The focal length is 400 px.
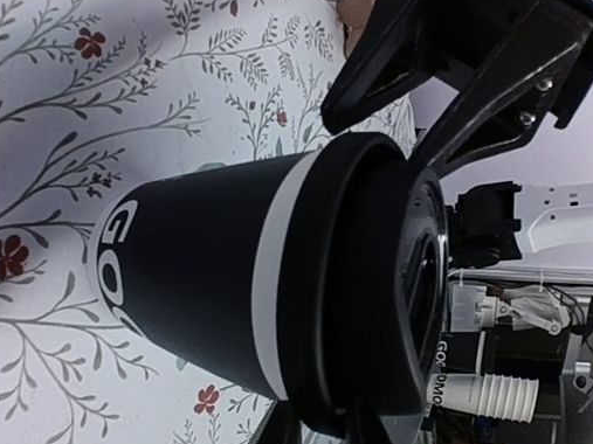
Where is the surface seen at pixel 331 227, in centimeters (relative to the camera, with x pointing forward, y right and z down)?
(8.3, 0.7, 0.1)

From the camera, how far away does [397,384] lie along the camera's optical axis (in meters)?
0.08

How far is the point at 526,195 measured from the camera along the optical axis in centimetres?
37.1

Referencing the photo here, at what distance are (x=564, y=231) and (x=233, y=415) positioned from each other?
1.122 feet

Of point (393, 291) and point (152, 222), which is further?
point (152, 222)

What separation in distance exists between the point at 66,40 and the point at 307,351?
14.1cm

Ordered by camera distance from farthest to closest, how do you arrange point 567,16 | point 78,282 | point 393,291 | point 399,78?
point 399,78
point 78,282
point 567,16
point 393,291

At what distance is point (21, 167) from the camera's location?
0.386ft

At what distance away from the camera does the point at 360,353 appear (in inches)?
3.23

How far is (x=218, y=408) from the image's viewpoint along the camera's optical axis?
8.22 inches

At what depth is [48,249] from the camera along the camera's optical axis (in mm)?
129

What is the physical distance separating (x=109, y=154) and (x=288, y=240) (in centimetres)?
10.4

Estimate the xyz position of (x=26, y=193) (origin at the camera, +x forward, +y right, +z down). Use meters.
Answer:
(0.120, -0.097, -0.010)

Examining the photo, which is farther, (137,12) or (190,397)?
(190,397)

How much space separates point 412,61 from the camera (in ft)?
0.54

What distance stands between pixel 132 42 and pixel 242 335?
0.14 meters

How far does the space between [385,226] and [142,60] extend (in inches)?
5.43

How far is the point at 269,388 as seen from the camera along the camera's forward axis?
0.09 meters

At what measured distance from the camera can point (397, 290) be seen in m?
0.08

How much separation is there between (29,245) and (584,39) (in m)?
0.21

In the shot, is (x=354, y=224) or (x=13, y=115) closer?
(x=354, y=224)

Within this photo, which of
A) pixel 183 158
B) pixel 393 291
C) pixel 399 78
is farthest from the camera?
pixel 183 158

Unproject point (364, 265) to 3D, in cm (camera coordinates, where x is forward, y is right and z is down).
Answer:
(8.2, 1.4, 0.9)
